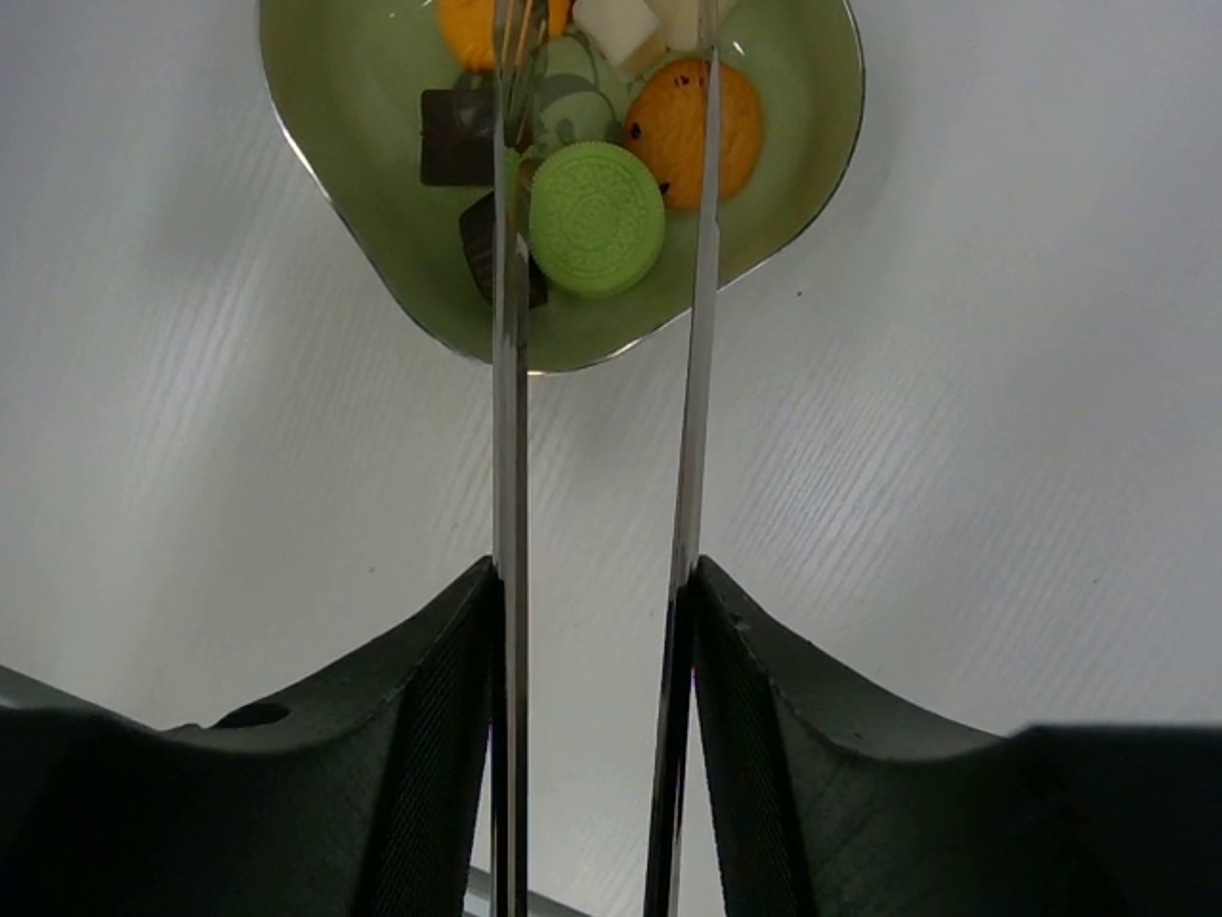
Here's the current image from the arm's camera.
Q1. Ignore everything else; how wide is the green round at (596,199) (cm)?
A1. 4.0 cm

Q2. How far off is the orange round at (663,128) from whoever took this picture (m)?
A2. 0.217 m

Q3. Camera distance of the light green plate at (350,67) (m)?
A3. 0.214 m

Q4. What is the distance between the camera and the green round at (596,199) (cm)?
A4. 21.8 cm

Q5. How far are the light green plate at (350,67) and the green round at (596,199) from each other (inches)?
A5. 3.2 in

